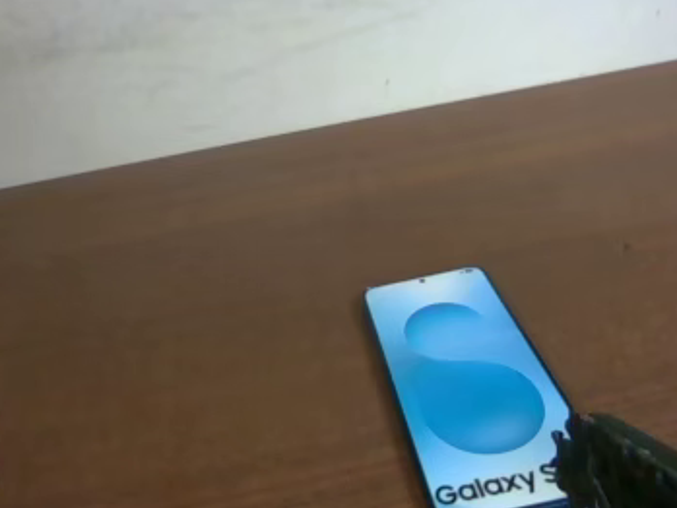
1. left/right distance from the fingertips to the phone
Measure in millimeters. Tell me briefly.
Close to 94 mm to the right.
2. How much reach is still needed along the approach axis to get level with the phone? Measure in millimeters. Tell me briefly.
156 mm or so.
